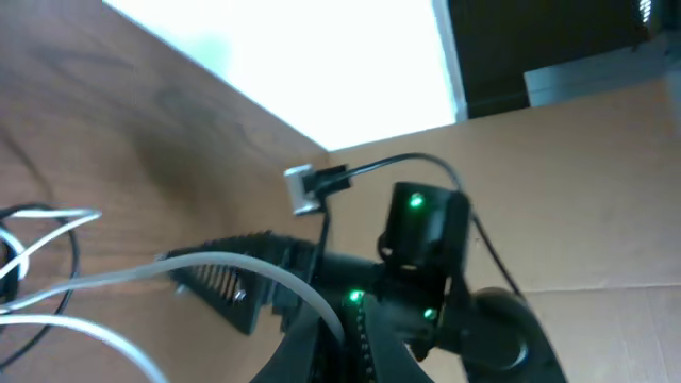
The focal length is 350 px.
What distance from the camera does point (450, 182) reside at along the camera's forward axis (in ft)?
2.731

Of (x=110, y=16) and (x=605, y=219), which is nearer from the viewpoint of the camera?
(x=110, y=16)

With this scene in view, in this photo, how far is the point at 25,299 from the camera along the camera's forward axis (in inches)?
12.05

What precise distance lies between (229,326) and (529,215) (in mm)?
645

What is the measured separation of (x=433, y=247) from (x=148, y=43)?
46.0cm

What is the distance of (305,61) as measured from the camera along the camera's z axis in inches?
22.61

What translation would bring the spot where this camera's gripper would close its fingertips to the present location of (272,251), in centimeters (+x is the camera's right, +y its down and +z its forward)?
(-4.9, 0.9, 15.2)

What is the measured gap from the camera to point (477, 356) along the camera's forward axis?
0.742ft

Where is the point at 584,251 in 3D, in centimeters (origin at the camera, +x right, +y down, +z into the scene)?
(49.8, 12.3, 70.5)

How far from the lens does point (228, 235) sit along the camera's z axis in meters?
0.561

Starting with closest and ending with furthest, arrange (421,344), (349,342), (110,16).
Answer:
1. (349,342)
2. (421,344)
3. (110,16)

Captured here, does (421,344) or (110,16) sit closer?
(421,344)

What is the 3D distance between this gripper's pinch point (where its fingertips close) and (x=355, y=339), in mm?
18

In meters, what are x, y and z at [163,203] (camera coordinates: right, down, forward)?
(-0.237, 0.015, 0.454)

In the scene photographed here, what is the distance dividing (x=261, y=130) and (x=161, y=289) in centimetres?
36.2

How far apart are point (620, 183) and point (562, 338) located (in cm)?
33.8

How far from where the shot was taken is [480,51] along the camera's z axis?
0.751m

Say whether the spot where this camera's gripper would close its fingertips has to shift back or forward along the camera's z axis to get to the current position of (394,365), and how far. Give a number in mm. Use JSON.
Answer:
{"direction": "back", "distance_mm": 36}

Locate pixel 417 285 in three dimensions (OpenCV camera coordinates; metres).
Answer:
(0.059, 0.073, 0.271)

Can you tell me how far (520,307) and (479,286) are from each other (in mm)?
586

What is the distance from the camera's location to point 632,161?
27.21 inches

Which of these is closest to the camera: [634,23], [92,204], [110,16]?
[92,204]

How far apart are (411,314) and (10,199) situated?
0.362m

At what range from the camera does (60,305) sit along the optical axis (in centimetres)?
33.0

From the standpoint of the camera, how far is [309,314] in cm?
7.9

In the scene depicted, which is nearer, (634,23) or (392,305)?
(392,305)

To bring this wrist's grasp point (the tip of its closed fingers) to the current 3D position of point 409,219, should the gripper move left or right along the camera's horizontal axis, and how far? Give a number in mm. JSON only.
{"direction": "right", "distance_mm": 53}
